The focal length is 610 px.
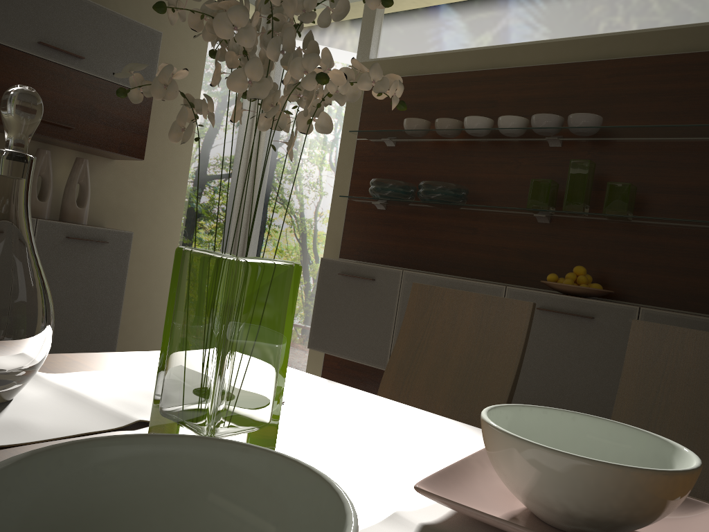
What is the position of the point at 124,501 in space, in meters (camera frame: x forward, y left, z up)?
(0.45, 0.17, -0.17)

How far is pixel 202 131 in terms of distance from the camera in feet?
15.0

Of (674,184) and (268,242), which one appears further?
(268,242)

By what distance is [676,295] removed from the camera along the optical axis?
2.85m

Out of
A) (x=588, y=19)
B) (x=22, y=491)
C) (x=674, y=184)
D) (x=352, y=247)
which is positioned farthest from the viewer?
(x=352, y=247)

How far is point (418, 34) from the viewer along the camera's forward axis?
13.4ft

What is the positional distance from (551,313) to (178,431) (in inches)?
95.7

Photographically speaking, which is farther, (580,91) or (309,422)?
(580,91)

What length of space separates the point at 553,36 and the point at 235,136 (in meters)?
2.48

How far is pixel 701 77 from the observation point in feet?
9.37

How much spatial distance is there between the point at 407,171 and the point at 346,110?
743 millimetres

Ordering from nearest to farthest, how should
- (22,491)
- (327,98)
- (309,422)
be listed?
(22,491) < (327,98) < (309,422)

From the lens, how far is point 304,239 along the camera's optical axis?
456 cm

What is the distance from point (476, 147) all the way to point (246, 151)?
6.83ft

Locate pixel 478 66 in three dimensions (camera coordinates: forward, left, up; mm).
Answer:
(3638, -736, 1184)

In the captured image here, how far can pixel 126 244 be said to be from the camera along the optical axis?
372 centimetres

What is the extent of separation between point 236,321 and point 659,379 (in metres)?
1.01

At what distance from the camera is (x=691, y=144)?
9.39 feet

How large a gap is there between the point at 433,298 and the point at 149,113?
8.94 feet

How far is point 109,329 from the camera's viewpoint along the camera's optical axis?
12.1 ft

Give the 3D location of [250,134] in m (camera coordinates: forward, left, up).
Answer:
(4.93, 0.83, 1.05)

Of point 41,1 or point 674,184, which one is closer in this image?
point 674,184

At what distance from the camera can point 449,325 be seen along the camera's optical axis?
63.4 inches
